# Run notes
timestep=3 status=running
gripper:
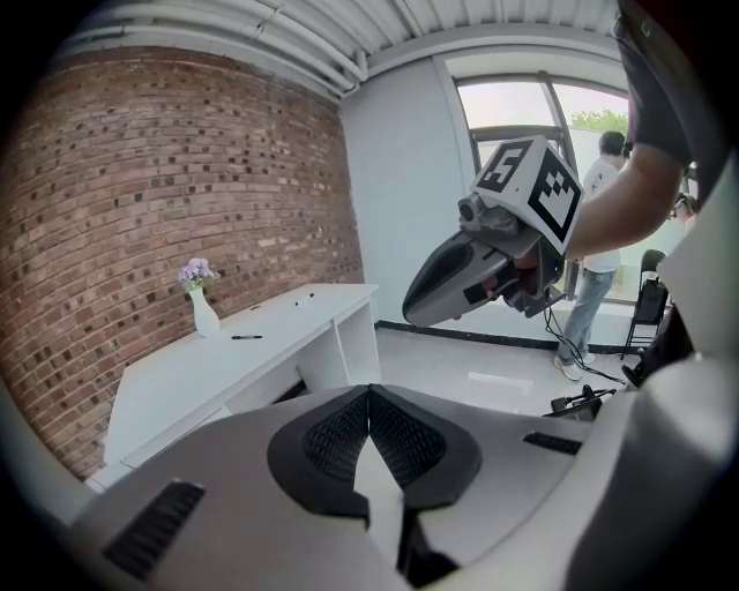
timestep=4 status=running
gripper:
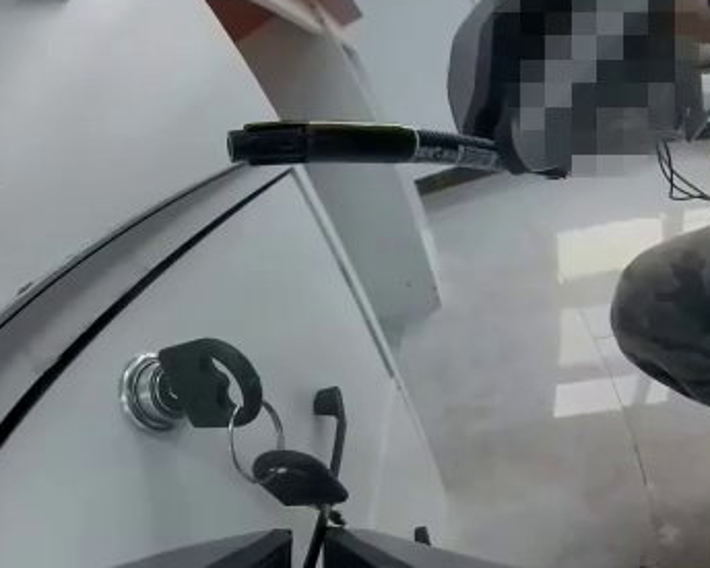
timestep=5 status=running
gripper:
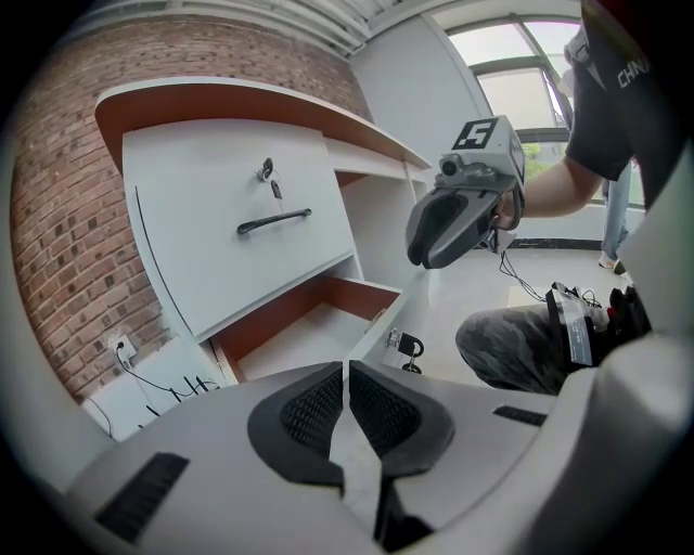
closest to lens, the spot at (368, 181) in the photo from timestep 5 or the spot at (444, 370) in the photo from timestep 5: The spot at (444, 370) in the photo from timestep 5
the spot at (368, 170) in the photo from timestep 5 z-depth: 43 centimetres
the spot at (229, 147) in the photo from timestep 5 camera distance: 16 centimetres
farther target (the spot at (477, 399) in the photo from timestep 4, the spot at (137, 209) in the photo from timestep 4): The spot at (477, 399) in the photo from timestep 4
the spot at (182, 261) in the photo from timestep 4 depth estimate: 10 centimetres
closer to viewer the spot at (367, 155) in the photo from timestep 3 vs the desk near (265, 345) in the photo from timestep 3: The desk near (265, 345) in the photo from timestep 3
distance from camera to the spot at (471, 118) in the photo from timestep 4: 12 centimetres
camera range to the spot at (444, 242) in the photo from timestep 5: 14 centimetres
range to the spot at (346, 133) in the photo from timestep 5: 31 centimetres
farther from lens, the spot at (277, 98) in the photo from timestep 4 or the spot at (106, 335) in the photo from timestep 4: The spot at (277, 98) in the photo from timestep 4
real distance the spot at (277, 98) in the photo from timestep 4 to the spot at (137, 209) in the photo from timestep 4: 69 centimetres
